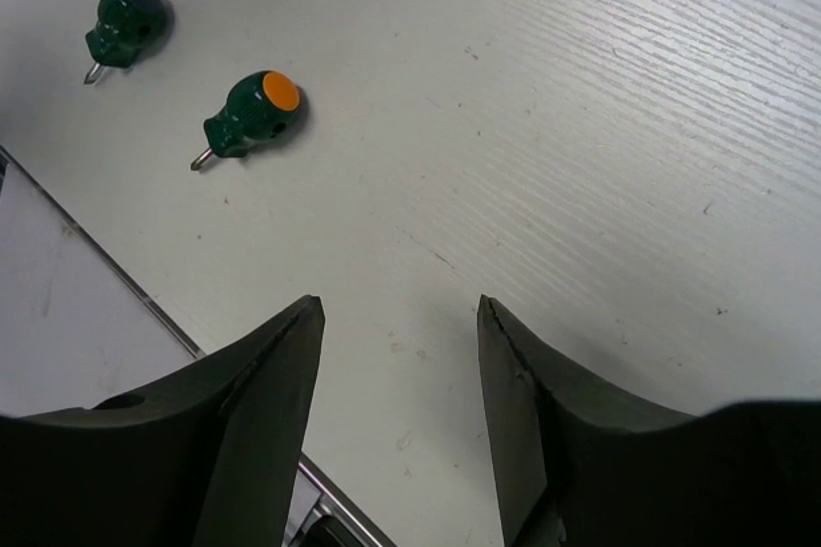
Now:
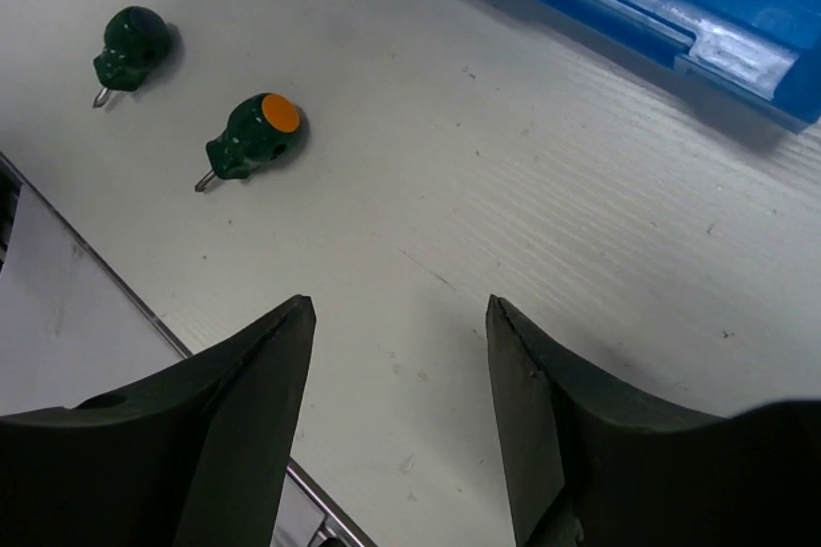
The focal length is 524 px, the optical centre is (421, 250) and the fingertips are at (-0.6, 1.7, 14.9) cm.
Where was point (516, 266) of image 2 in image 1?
[515, 245]
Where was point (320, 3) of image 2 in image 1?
out of view
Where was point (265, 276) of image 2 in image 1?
[263, 257]
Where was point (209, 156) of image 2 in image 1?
[207, 134]
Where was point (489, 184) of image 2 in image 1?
[490, 164]
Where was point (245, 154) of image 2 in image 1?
[244, 132]
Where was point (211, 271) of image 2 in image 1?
[206, 251]
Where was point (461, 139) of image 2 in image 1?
[463, 119]
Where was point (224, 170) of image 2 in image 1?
[222, 148]
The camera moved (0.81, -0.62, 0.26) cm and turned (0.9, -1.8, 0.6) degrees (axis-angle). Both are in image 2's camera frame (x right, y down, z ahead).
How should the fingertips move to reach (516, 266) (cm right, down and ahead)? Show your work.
In image 1: (515, 245)
Lens distortion: small
With the camera's turn undone = (515, 245) rotated by (-0.9, 1.8, -0.6) degrees = (532, 252)
Parallax in x = 532 − 516 = 16 px
Pixels from centre = 532 − 421 = 111 px
Depth = (focal length × move right − pixels from centre × move ahead) ÷ parallax = (524 × 0.81 − 111 × 0.26) ÷ 16 = (424.44 − 28.86) ÷ 16 = 395.58 ÷ 16 = 24.7 cm
Right of the camera = (x − centre x) × depth ÷ focal length = (516 − 421) × 24.7 ÷ 524 = 4.5 cm
Down from the camera = (y − centre y) × depth ÷ focal length = (266 − 250) × 24.7 ÷ 524 = 0.8 cm
From the fingertips = (right, down, depth) − fingertips = (4.5, 0.8, 24.7) − (-0.6, 1.7, 14.9) = (5.1, -0.9, 9.8) cm
Between the fingers? no
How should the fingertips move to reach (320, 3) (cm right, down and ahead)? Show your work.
In image 1: out of view, so can't triangulate
Estimated depth ≈ 27.6 cm
Right of the camera ≈ -5.4 cm
Down from the camera ≈ -13.2 cm
From the fingertips = (right, down, depth) − fingertips = (-5.4, -13.2, 27.6) − (-0.6, 1.7, 14.9) = (-4.8, -14.9, 12.7) cm
Between the fingers? no
